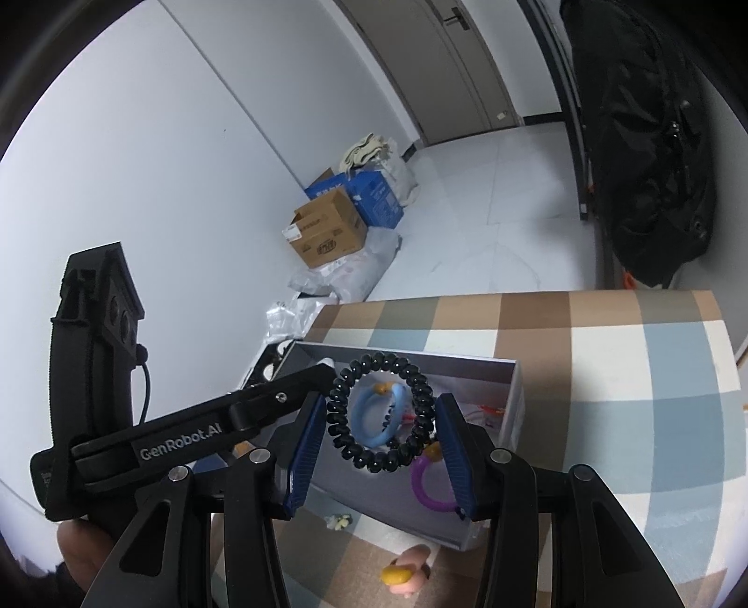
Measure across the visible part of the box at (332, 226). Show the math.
Real size ≈ 28.8 cm
Edge pixels: (294, 249), (357, 212)
Apparent size = √((357 - 294)² + (249 - 212)²) = 73 px
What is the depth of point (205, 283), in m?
0.862
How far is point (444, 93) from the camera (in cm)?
164.3
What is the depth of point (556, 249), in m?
0.780
